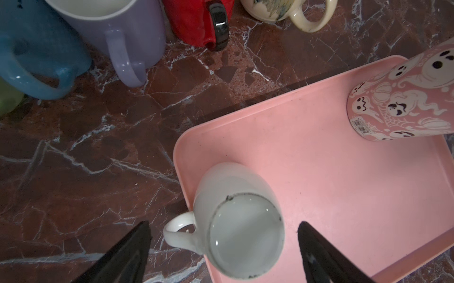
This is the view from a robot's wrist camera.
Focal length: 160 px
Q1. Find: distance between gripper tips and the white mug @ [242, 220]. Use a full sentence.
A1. The gap between the jaw tips and the white mug @ [242, 220] is about 1.3 centimeters.

